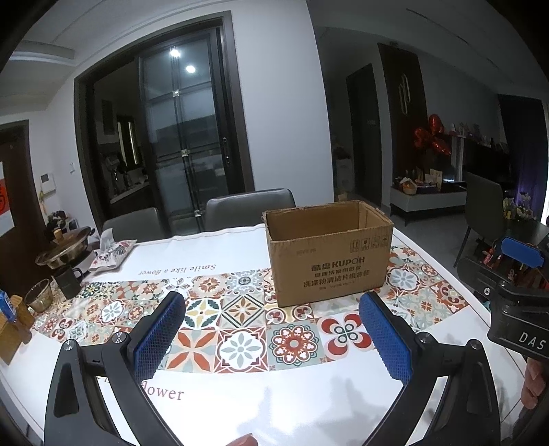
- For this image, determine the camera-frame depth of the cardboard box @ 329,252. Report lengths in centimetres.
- 34.9 cm
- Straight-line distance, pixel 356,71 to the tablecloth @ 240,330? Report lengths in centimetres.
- 357.5 cm
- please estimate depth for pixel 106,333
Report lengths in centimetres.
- 33.9 cm
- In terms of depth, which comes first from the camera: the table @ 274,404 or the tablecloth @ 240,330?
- The table
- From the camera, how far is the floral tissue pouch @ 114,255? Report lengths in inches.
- 24.0 in
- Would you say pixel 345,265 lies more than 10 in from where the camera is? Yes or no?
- Yes
